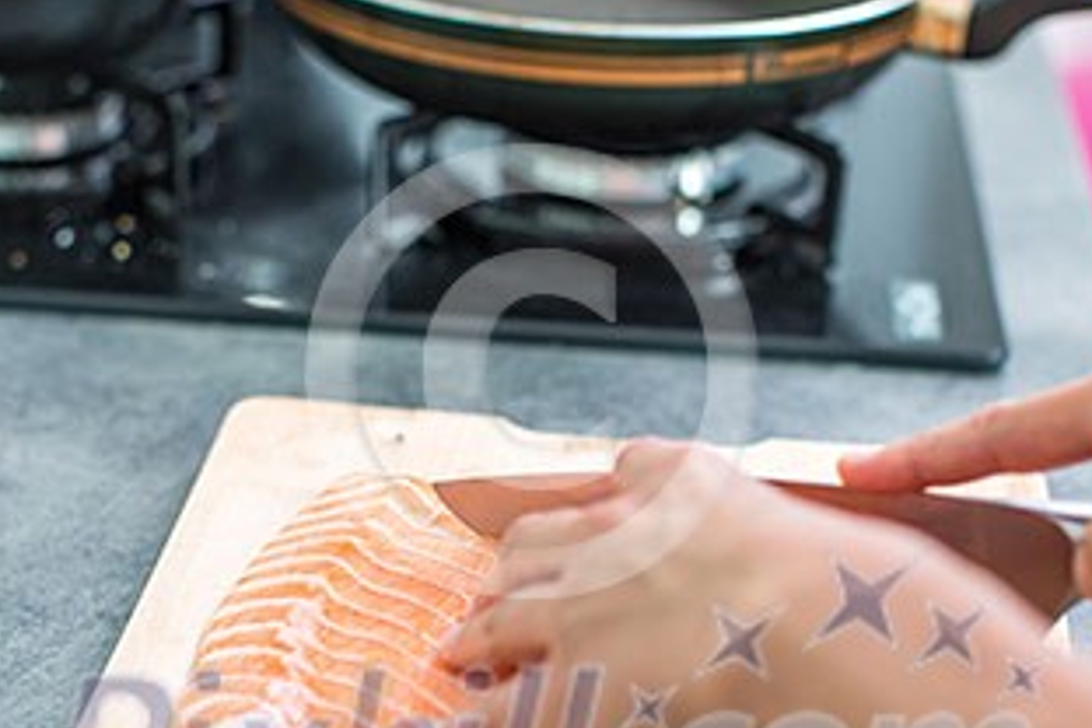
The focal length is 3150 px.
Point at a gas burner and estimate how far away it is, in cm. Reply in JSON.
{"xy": [628, 222], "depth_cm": 134.9}
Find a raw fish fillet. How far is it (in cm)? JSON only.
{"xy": [390, 680], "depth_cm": 102.7}
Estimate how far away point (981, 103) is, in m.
1.573
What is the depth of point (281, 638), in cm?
103.1
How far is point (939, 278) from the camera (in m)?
1.336
